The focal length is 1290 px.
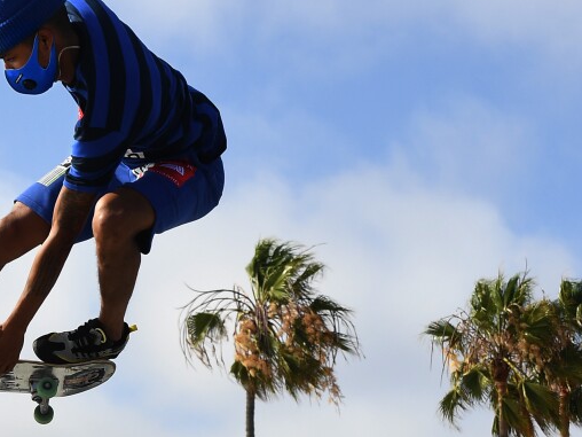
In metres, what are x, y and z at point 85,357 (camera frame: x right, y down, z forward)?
(-1.11, 0.75, 7.03)

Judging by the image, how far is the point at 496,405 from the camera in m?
29.5

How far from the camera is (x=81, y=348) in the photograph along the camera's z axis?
275 inches

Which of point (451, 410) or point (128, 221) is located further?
point (451, 410)

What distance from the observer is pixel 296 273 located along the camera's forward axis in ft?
93.9

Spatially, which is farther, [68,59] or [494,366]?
[494,366]

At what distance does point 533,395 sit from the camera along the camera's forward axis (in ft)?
95.7

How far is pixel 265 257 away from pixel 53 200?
21.6 meters

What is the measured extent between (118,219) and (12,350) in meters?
0.85

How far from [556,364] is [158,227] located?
985 inches

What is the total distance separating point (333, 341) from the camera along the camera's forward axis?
27.8 m

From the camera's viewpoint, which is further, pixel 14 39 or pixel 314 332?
pixel 314 332

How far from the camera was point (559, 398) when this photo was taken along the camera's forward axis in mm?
31396

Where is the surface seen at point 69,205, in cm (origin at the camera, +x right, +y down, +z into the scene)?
(-112, -6, 660)

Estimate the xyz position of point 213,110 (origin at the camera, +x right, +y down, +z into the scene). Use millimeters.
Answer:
(-428, -599, 7207)

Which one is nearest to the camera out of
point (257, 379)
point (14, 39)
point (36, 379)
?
point (14, 39)

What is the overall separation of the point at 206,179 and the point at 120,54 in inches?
39.6

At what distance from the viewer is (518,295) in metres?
30.4

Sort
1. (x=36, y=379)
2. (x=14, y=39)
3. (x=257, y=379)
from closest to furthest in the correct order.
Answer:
(x=14, y=39)
(x=36, y=379)
(x=257, y=379)

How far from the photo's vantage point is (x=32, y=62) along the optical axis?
6.17 meters

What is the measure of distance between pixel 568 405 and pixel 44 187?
86.5 feet

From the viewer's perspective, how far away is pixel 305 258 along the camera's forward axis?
2892 cm

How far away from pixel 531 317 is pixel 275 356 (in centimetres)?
654
